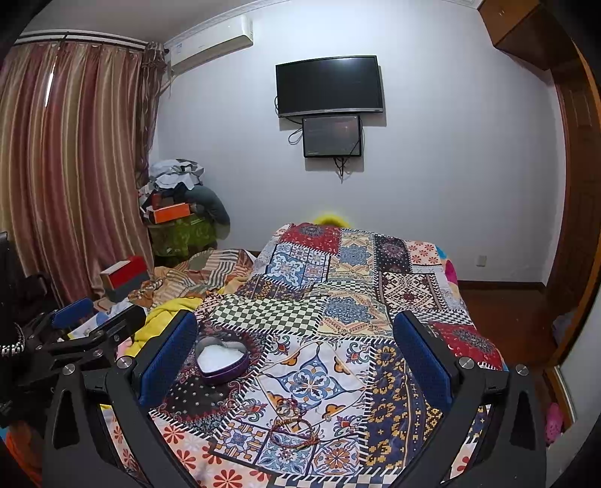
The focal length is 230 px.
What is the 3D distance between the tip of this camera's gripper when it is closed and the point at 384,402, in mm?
263

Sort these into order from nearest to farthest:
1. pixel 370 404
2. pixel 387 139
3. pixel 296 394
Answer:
pixel 370 404
pixel 296 394
pixel 387 139

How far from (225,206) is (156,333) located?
5.013 ft

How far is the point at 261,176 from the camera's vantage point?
173.9 cm

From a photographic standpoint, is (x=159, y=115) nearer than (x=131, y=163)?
No

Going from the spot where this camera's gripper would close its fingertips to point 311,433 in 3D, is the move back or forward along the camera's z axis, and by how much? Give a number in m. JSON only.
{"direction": "forward", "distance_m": 0.121}

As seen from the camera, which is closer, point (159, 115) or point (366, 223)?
point (366, 223)

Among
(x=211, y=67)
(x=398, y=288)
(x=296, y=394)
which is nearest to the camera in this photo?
(x=296, y=394)

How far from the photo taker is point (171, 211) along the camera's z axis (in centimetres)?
153.1

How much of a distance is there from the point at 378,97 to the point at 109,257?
2.324 meters

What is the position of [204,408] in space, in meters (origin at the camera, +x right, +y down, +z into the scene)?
(-0.138, 0.249, 0.278)

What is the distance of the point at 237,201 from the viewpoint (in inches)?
73.76

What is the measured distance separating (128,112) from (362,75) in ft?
6.517

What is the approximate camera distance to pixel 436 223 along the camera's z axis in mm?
1438

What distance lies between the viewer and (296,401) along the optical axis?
0.308 metres

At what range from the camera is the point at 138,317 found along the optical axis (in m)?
0.141

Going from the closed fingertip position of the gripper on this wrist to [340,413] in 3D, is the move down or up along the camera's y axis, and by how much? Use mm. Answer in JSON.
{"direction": "down", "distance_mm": 215}

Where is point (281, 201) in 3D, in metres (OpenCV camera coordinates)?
(-0.090, -0.364, 1.765)

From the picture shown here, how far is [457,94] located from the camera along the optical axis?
104.6cm

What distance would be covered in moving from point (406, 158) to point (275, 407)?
5.189 ft

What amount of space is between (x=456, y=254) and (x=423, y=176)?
64.6cm

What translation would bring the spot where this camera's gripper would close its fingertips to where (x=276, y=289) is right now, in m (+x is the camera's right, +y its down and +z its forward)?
(-0.054, 0.094, 0.611)

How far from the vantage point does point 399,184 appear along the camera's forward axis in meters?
1.439

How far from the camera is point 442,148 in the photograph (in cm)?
124.1

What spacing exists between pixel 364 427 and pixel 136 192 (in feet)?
7.083

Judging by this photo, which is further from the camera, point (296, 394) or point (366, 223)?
point (366, 223)

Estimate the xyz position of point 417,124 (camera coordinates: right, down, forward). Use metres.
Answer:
(0.845, -0.842, 1.244)
